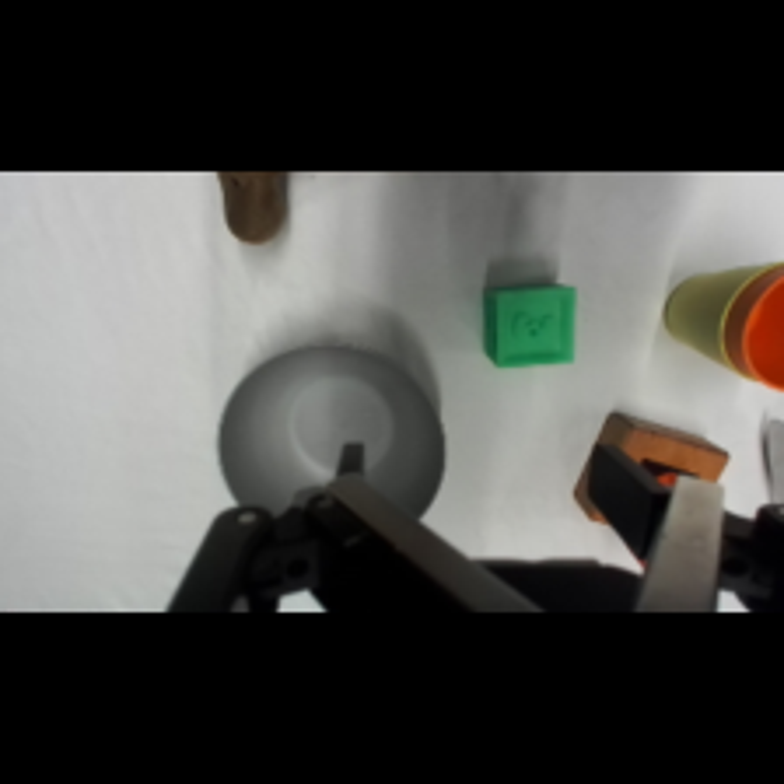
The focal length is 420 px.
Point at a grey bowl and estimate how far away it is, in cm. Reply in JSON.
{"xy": [330, 428], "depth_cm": 37.7}
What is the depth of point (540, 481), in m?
0.391
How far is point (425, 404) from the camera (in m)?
0.325
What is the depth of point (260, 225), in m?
0.292
